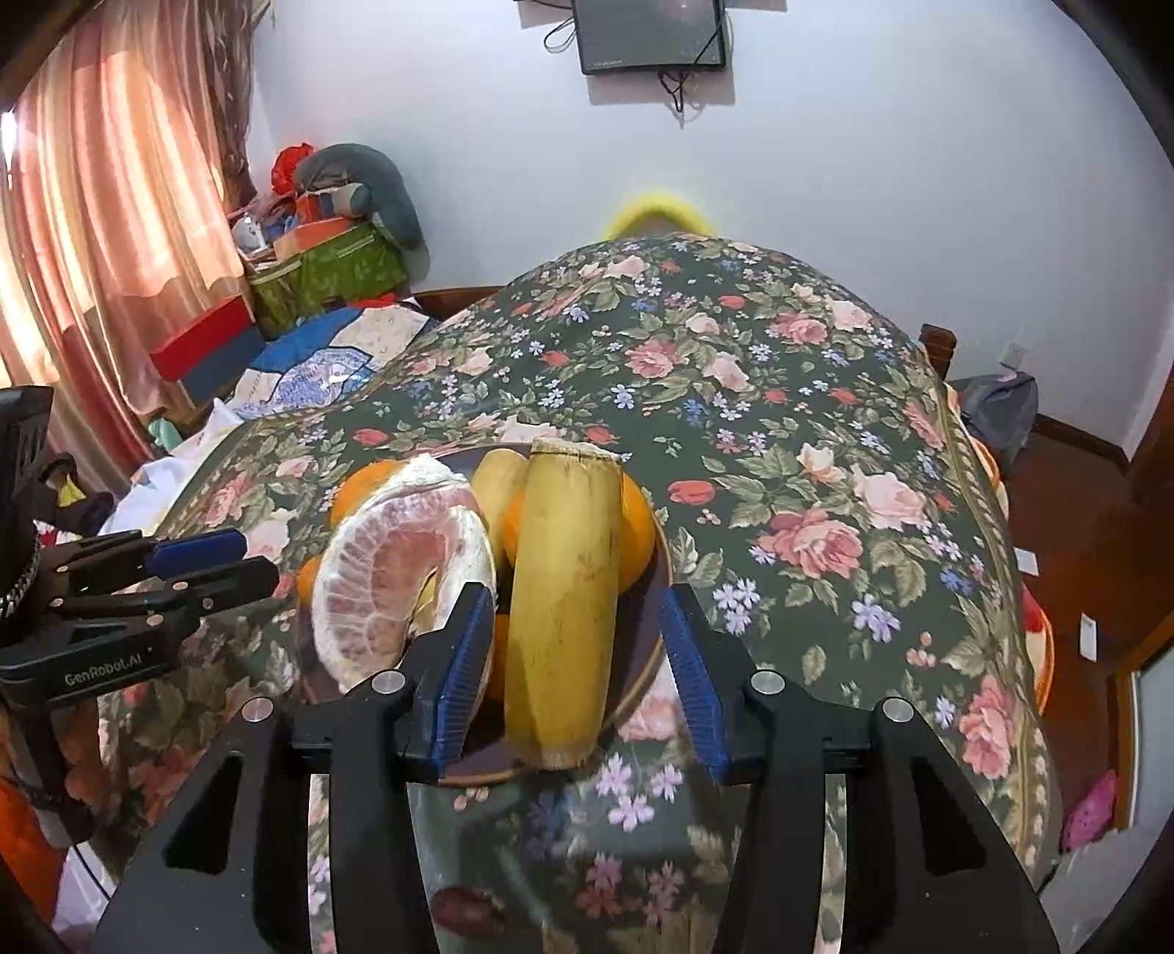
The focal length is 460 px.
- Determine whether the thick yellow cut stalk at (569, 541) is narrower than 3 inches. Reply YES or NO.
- YES.
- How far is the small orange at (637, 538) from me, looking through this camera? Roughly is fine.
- 7 inches.
